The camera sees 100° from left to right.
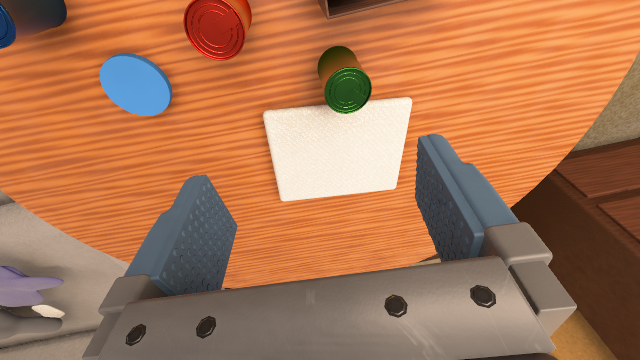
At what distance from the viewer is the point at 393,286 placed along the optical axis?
0.061m

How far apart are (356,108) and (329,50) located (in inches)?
3.88

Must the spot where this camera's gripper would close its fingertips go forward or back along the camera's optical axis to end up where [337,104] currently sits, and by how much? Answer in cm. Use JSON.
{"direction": "forward", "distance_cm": 23.0}

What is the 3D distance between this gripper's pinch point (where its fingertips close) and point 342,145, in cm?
36.7

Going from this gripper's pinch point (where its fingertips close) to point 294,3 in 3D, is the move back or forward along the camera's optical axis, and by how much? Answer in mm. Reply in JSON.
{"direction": "forward", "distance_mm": 222}

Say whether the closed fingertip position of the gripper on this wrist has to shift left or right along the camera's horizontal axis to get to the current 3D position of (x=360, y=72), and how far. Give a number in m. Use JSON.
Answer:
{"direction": "right", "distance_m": 0.052}

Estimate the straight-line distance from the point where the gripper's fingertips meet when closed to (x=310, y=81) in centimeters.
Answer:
33.3

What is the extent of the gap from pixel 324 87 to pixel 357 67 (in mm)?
47

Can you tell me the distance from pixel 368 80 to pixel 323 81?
0.059 meters

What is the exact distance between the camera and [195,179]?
12.1cm

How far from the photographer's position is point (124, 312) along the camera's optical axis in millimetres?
70

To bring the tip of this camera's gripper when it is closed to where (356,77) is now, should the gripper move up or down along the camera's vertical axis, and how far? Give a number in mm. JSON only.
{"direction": "up", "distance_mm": 132}

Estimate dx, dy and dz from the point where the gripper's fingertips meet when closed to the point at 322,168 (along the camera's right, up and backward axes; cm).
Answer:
(0.7, 2.5, -38.9)

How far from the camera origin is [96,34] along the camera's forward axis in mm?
353

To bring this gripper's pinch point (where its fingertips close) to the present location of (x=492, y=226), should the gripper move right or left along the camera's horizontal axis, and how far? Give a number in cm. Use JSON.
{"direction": "right", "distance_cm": 4.9}

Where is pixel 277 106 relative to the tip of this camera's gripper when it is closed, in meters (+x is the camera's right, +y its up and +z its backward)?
(-0.068, 0.124, -0.315)

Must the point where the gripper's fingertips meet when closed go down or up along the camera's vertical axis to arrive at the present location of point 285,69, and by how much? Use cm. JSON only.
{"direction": "up", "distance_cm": 16.9}

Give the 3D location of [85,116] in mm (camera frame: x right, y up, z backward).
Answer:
(-365, 99, -423)

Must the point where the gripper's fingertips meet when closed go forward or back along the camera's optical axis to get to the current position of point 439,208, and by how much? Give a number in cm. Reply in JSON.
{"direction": "back", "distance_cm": 3.0}

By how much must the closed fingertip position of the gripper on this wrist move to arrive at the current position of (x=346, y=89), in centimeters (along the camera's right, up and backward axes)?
(3.6, 12.0, -21.7)
